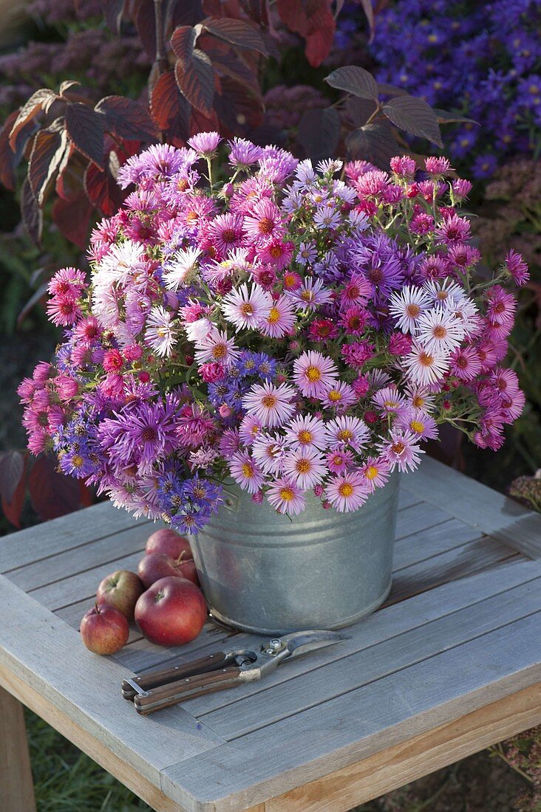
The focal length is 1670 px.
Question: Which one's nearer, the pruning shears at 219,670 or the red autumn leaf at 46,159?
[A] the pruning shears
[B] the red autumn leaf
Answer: A

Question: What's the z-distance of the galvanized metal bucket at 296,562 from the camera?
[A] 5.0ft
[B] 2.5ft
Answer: A

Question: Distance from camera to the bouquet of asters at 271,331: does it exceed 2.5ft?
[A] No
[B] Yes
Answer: B

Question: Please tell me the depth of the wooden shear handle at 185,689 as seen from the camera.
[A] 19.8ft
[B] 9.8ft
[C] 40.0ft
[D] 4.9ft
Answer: D

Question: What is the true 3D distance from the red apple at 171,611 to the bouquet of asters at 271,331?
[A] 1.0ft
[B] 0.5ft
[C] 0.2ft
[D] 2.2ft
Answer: A

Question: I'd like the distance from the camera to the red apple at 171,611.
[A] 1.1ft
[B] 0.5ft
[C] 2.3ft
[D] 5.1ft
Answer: D

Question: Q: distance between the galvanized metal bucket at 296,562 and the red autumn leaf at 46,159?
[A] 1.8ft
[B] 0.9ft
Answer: A

